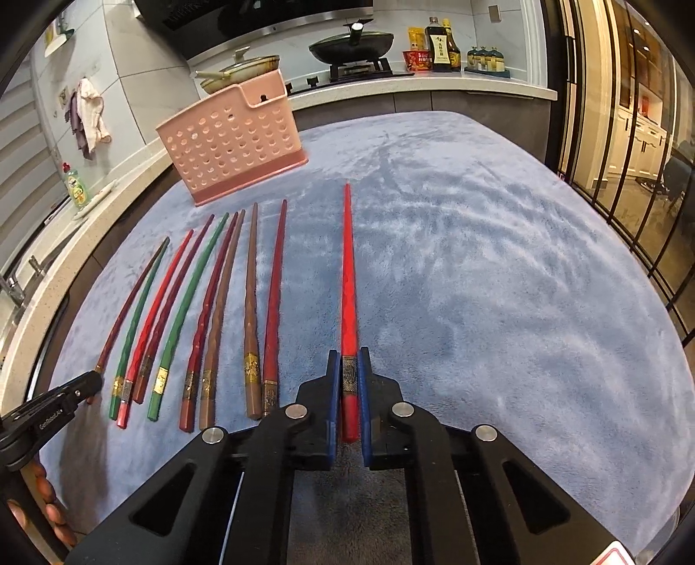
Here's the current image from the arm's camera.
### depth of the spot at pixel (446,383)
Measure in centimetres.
11.7cm

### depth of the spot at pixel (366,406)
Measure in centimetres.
8.0cm

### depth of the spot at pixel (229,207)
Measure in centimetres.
30.2cm

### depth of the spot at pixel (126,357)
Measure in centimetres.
17.3cm

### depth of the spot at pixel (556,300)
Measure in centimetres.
12.9cm

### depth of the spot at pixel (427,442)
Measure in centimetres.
6.1cm

